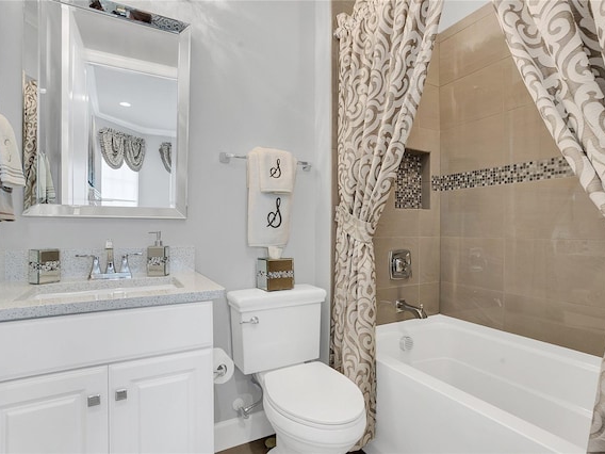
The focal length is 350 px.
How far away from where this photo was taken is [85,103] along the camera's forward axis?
1.65 meters

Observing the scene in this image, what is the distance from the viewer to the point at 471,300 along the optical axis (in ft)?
7.47

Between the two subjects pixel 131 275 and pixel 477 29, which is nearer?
pixel 131 275

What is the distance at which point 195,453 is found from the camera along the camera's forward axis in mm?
1306

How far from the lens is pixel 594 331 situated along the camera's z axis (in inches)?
66.3

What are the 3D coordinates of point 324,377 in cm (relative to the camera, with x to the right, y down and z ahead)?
(10, 70, 165)

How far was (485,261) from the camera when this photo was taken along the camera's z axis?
86.6 inches

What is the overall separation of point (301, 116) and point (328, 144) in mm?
253

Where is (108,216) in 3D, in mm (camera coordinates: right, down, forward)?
(-903, -47, 1672)

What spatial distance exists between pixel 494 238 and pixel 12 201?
7.96ft

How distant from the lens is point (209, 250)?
74.5 inches

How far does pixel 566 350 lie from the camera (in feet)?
5.69

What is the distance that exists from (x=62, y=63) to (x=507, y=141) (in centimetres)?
234

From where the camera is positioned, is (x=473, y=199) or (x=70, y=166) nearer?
(x=70, y=166)

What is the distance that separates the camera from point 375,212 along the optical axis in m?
1.74

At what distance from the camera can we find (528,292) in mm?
1969

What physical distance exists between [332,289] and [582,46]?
1523mm

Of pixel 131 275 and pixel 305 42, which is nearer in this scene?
pixel 131 275

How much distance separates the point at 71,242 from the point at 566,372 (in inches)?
93.5

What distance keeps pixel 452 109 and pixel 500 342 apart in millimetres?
1527

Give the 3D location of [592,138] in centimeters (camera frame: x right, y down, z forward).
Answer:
(70, -22, 84)

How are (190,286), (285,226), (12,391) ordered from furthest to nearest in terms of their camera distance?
(285,226) → (190,286) → (12,391)

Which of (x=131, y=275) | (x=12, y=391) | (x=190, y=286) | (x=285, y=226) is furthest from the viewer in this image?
(x=285, y=226)
